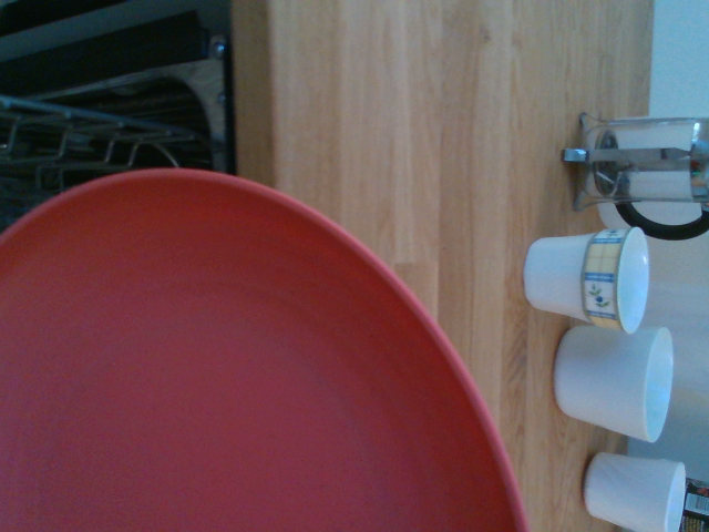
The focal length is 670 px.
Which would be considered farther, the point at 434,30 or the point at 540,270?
the point at 540,270

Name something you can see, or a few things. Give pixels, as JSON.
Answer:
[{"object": "plate", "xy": [223, 376]}]

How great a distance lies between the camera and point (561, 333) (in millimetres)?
622

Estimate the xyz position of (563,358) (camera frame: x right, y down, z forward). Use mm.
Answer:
(183, 88, 599)

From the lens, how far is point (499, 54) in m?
0.496

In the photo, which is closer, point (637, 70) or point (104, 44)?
point (104, 44)

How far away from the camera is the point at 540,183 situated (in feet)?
1.867

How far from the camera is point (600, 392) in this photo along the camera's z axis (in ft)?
1.865

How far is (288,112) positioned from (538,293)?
0.289 meters

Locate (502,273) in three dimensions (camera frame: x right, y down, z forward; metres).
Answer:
(0.113, 0.010, 0.521)

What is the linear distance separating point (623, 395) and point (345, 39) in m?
0.376

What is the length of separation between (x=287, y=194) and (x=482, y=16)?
233mm

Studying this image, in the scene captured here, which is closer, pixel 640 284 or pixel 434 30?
pixel 434 30

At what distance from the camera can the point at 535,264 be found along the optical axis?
540 millimetres

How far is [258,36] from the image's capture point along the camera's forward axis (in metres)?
0.319

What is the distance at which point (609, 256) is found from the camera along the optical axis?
1.604 feet

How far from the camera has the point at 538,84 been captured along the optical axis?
557 mm

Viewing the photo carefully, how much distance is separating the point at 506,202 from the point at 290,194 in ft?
0.793
